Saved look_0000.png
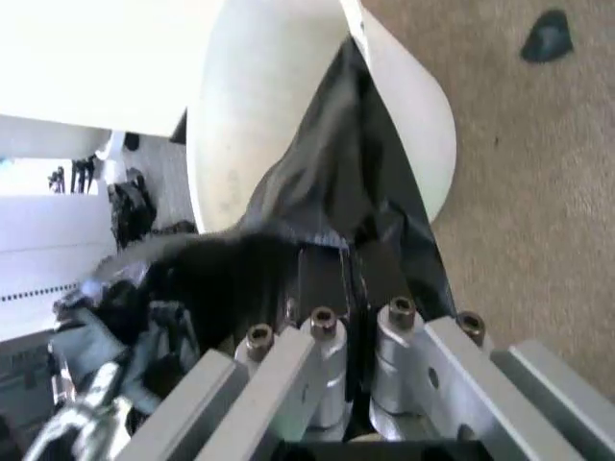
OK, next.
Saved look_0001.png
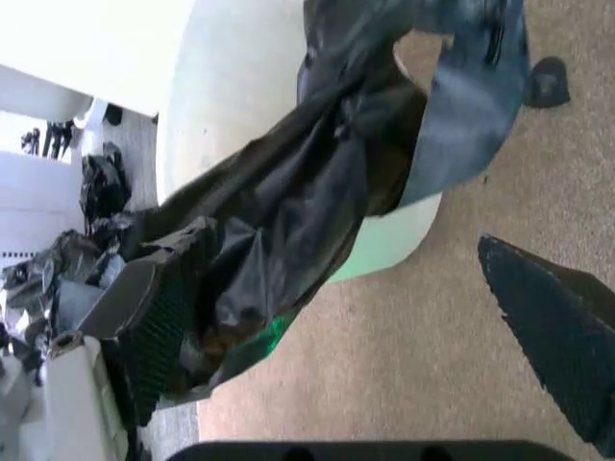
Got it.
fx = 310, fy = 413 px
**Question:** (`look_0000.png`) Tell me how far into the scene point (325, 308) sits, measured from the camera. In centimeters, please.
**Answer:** That's 9 centimetres.

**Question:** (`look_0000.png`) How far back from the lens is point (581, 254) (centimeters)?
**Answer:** It's about 34 centimetres away.

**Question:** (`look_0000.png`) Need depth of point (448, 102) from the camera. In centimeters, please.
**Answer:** Point (448, 102) sits about 42 centimetres away.

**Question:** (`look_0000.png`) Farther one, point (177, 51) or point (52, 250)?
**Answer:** Point (52, 250) sits farther back.

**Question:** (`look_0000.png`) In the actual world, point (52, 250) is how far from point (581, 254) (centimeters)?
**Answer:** Close to 150 centimetres.

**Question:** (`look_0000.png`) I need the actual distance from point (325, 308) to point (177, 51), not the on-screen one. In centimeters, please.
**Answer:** roughly 72 centimetres

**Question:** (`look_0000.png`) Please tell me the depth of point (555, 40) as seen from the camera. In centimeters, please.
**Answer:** The camera is 34 centimetres from point (555, 40).

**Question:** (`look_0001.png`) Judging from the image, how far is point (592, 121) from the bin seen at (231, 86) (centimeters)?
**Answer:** It's about 39 centimetres.

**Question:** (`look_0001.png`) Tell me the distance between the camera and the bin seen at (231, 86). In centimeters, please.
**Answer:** Around 38 centimetres.

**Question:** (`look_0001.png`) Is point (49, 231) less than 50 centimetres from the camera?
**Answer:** No

